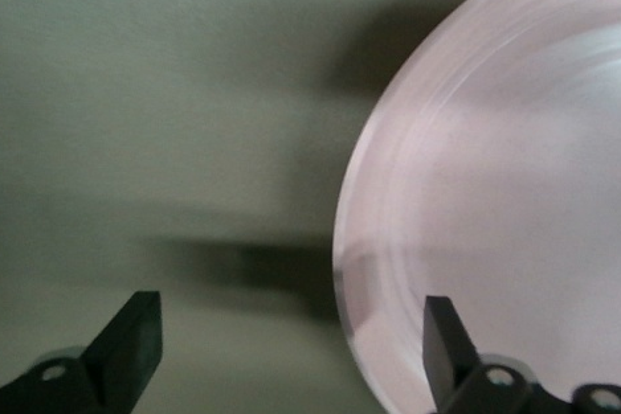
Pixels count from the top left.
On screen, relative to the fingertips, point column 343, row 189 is higher.
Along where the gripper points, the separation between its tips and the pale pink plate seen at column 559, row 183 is 0.8 centimetres.
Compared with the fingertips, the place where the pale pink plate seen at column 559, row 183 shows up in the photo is higher.
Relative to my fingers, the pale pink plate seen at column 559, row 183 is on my right.
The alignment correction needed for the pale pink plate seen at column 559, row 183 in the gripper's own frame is 8.7 centimetres to the right and 4.6 centimetres up.
